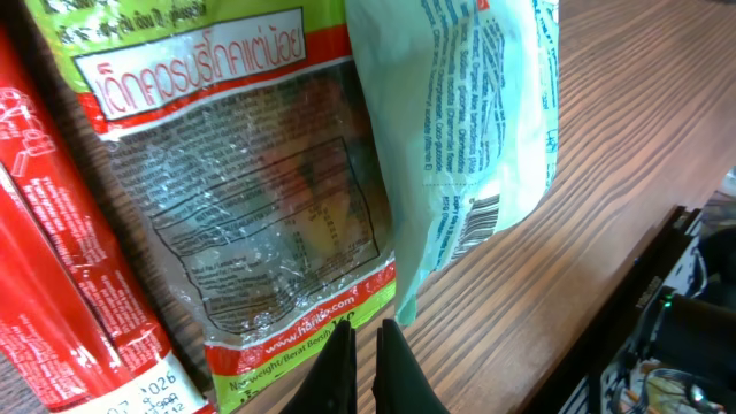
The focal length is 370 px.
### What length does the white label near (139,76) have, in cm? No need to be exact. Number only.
5

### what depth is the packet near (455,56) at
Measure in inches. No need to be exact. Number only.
3

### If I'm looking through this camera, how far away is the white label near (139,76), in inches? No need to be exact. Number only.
3

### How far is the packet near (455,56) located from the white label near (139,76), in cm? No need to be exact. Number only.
7

